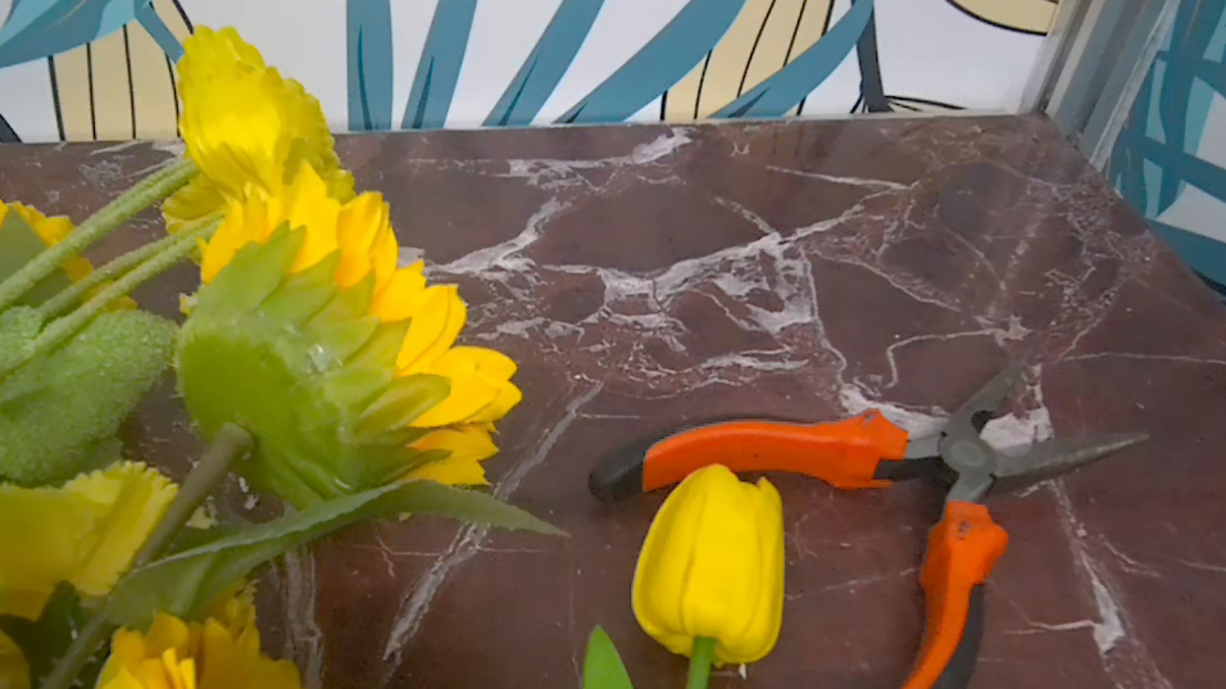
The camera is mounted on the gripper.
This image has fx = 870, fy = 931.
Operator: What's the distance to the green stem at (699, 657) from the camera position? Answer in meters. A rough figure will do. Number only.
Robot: 0.20
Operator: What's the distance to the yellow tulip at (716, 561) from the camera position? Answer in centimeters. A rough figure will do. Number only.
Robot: 21
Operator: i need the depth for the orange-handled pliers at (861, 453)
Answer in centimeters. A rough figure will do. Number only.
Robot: 25
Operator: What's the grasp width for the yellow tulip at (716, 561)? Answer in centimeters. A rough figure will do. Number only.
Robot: 3
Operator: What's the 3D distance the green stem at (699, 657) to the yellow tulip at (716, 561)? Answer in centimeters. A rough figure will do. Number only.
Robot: 2
